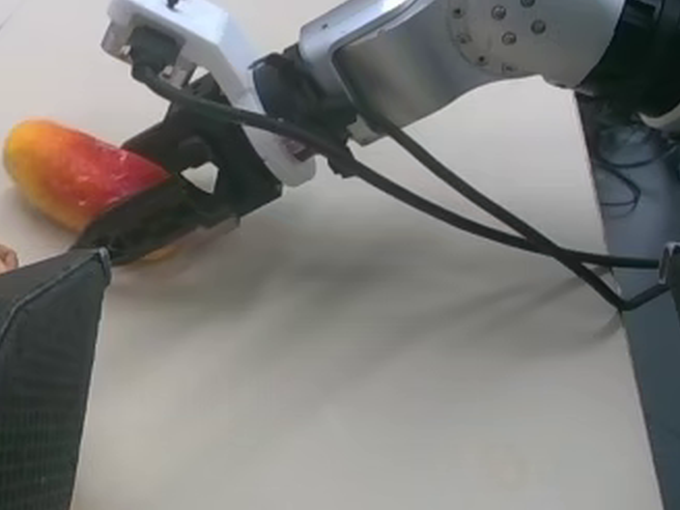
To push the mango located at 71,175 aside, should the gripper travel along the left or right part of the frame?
Left
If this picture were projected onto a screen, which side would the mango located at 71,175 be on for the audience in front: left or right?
Left
